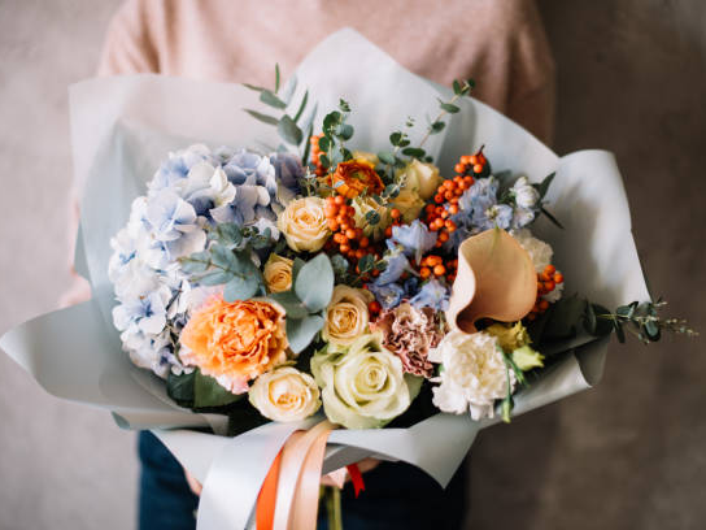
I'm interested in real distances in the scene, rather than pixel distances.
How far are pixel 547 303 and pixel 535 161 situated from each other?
186mm

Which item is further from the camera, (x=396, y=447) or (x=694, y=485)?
(x=694, y=485)

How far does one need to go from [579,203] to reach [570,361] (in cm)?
19

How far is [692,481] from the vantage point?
3.90ft

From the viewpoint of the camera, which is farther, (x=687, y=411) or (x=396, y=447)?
(x=687, y=411)

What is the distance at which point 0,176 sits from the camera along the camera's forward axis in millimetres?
1083

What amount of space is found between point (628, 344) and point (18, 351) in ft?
3.75

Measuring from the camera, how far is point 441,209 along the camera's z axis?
0.52 m

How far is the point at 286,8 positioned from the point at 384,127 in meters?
0.38

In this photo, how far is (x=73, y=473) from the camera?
1244mm

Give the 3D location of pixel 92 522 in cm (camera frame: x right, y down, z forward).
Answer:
(-66, 66, 127)

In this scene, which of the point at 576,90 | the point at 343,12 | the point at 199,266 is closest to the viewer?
the point at 199,266

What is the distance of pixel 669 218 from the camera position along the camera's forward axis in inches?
42.3

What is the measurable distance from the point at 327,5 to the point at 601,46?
1.84 feet

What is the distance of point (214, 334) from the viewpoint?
0.46 meters

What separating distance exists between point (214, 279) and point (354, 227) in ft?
0.46

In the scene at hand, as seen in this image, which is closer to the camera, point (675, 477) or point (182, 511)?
point (182, 511)

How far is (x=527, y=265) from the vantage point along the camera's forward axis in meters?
0.45

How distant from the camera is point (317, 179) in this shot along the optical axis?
1.78 feet

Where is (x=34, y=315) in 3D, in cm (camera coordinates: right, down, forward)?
(-74, 12, 116)

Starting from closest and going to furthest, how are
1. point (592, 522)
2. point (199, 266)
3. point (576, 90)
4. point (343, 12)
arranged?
point (199, 266), point (343, 12), point (576, 90), point (592, 522)

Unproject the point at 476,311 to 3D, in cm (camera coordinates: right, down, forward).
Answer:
(12, 4, 48)

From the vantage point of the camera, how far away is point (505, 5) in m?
0.83
